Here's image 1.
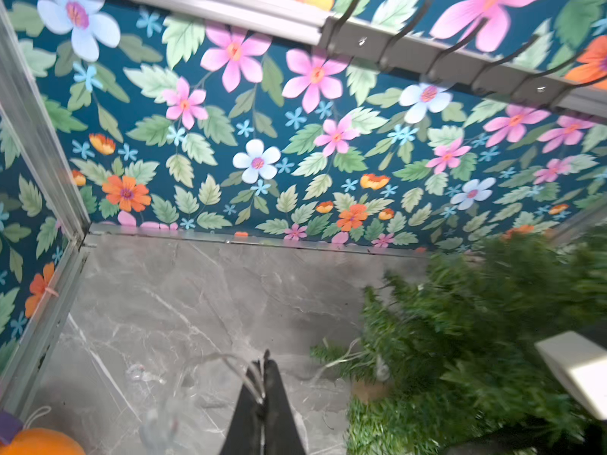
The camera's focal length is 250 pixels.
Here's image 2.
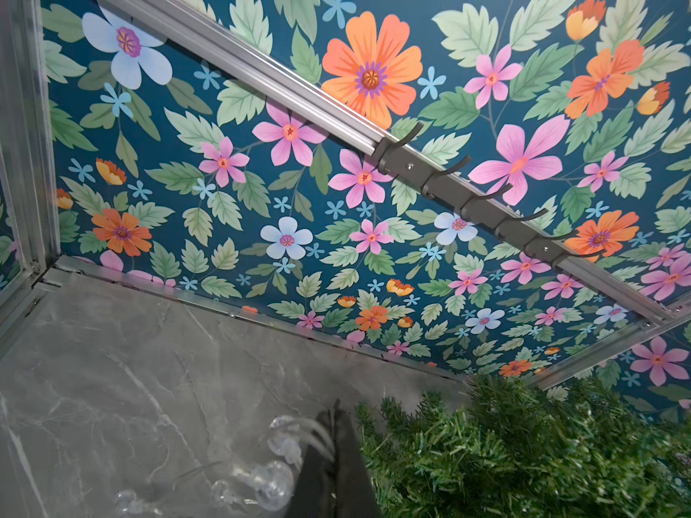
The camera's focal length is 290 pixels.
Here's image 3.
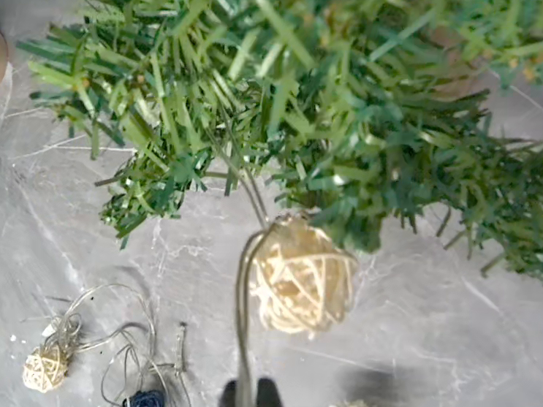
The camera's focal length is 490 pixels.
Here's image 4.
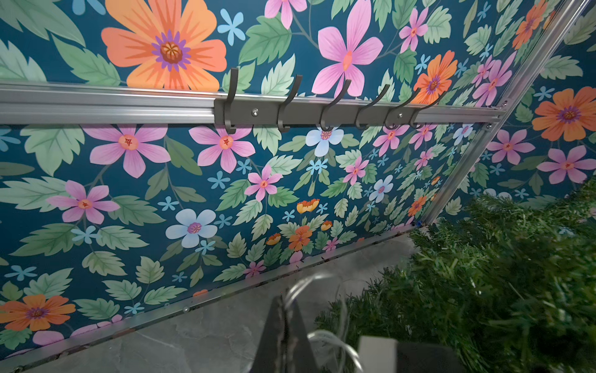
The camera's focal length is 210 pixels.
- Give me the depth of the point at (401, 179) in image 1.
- 58 centimeters.
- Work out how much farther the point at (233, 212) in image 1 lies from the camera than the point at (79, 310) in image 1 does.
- 18 centimeters.
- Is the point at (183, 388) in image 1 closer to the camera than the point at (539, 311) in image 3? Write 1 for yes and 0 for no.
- 0
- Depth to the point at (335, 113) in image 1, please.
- 44 centimeters.
